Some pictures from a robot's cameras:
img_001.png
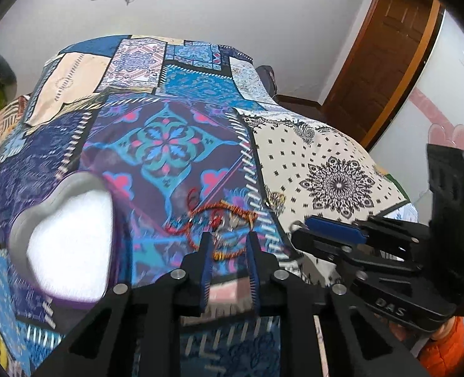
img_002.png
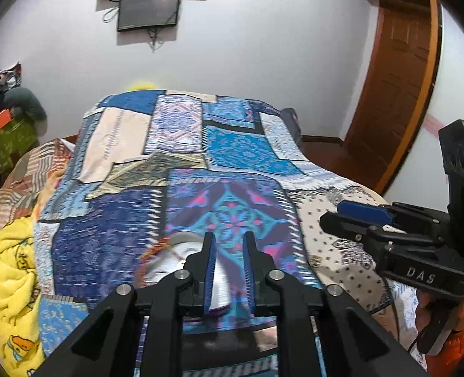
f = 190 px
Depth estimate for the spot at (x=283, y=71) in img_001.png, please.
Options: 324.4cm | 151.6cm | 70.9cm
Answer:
151.6cm
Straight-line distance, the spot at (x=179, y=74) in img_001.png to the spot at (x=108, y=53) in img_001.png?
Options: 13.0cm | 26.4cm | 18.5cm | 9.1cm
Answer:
26.4cm
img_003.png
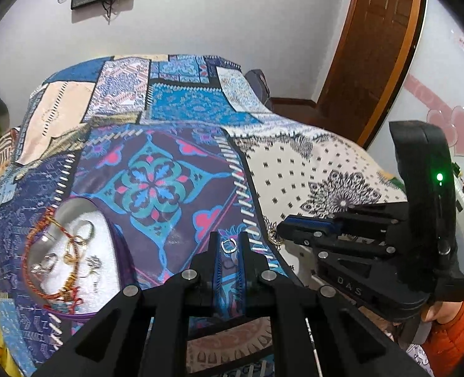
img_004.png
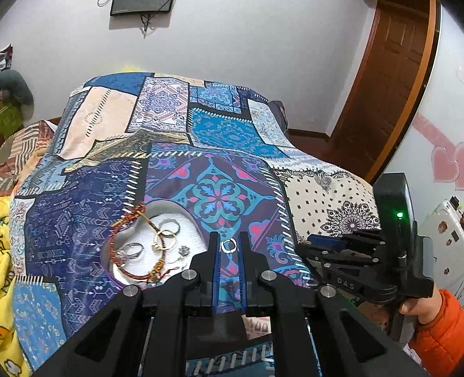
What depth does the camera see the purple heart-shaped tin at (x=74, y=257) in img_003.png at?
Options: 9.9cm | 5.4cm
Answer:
9.9cm
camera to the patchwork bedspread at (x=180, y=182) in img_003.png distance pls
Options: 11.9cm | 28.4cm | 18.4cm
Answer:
18.4cm
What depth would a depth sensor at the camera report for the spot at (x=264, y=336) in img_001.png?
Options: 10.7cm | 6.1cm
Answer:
10.7cm
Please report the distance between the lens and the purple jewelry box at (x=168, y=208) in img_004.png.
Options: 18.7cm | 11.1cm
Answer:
18.7cm
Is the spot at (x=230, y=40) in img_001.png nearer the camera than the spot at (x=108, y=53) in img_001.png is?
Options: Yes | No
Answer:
No
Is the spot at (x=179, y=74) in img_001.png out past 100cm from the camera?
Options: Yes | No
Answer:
No
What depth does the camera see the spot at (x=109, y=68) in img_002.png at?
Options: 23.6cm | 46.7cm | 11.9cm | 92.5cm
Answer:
92.5cm
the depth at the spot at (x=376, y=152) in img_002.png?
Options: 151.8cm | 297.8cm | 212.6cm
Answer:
151.8cm
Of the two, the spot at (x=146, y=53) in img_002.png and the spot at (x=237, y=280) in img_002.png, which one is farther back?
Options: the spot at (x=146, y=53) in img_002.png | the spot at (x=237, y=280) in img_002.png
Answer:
the spot at (x=146, y=53) in img_002.png
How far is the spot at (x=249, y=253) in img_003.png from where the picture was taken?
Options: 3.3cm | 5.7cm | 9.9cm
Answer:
9.9cm
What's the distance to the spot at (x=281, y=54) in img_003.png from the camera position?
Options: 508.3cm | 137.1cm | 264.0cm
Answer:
137.1cm
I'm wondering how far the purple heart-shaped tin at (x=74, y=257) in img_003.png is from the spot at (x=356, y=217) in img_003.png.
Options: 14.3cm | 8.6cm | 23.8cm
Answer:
23.8cm
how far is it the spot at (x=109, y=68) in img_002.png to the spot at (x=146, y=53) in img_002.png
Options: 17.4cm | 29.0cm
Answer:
29.0cm
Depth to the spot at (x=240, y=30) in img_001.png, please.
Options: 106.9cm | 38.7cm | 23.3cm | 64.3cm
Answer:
106.9cm
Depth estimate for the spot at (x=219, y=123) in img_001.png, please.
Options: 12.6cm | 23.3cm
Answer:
23.3cm
